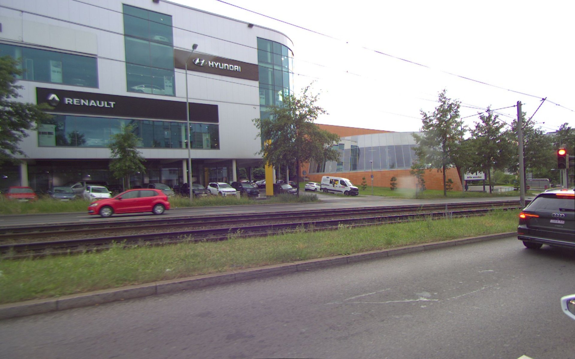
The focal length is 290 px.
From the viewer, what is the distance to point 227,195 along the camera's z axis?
82.7 ft

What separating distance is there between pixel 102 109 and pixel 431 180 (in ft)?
178

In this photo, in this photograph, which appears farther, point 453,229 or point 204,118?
point 204,118

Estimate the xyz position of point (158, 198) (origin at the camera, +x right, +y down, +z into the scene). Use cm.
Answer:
(-725, 88, 1627)

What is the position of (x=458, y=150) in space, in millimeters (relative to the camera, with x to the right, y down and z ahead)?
(22546, -4020, 39503)

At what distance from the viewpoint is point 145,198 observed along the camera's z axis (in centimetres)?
1591

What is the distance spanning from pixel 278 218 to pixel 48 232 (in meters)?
7.62

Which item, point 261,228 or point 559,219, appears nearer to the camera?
point 559,219

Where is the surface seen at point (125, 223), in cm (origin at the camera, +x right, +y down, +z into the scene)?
(-608, 148, 1090)

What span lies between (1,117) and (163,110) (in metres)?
14.5

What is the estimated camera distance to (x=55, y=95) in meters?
27.1

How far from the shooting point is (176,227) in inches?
379

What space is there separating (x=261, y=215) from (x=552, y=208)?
30.1ft

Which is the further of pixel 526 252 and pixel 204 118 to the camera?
pixel 204 118

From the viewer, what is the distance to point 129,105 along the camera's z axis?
99.5ft

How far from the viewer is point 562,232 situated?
19.4 feet

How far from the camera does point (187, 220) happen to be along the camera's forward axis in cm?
1080

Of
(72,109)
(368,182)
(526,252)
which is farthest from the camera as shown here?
(368,182)

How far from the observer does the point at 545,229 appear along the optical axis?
6159mm

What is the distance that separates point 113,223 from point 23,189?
19.1 meters

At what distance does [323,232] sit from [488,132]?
49133mm

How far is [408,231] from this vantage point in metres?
7.82

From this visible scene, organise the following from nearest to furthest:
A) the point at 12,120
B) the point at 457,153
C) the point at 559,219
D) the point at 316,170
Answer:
the point at 559,219
the point at 12,120
the point at 457,153
the point at 316,170
